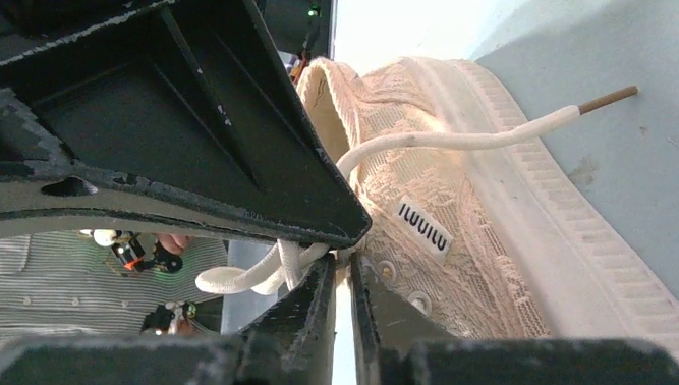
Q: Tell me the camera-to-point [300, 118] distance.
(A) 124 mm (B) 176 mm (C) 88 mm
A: (A) 124 mm
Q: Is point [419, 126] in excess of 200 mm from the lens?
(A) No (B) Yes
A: (A) No
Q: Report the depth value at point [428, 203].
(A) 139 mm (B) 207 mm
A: (A) 139 mm
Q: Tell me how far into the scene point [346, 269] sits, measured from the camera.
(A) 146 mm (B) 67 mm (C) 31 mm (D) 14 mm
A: (A) 146 mm
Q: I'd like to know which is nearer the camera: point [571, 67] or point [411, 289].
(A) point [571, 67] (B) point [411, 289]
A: (B) point [411, 289]
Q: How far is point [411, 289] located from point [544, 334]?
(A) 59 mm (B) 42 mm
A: (B) 42 mm
